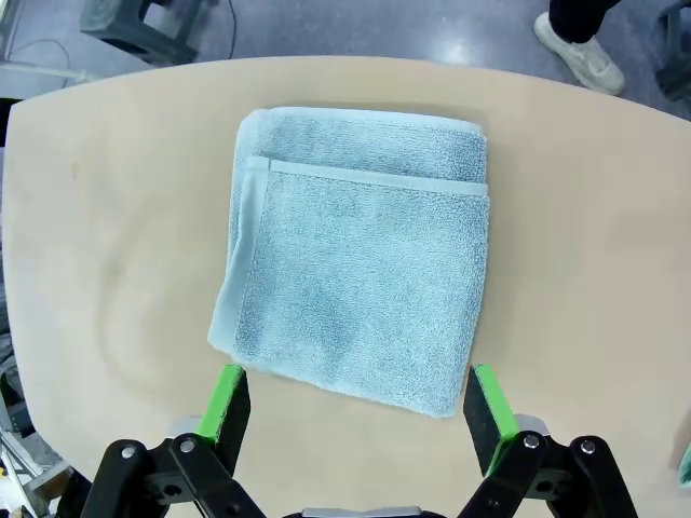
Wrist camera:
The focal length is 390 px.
Query: how about the pale blue-grey towel @ (356, 259), is it farther than 47 centimetres from the camera
Return a boolean.
Result: false
Query: Which lies at a shorter distance from the camera: the spot at pixel (452, 109) or the spot at pixel (374, 409)?
Result: the spot at pixel (452, 109)
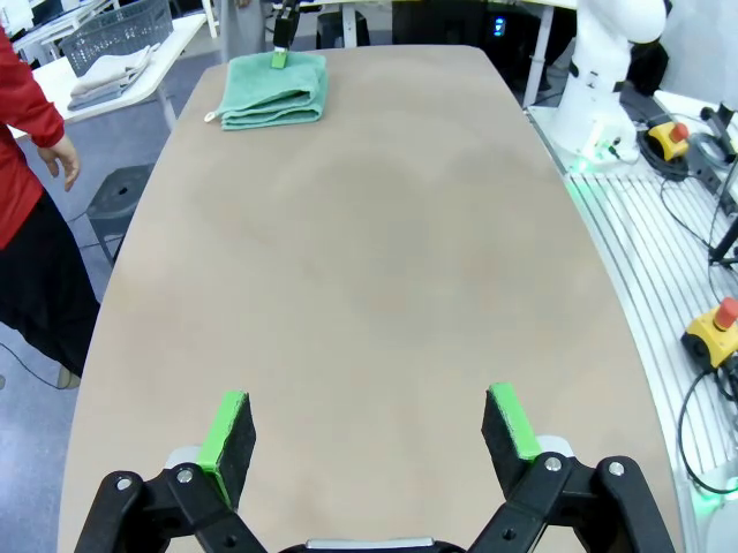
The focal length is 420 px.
Query: how about the folded pale blue-grey towel @ (107, 78), is it farther than 40 centimetres from the camera
Return a boolean.
Result: true
Query: Which lies at a shorter distance from the camera: the spot at pixel (258, 531) or the spot at pixel (647, 154)?
Result: the spot at pixel (258, 531)
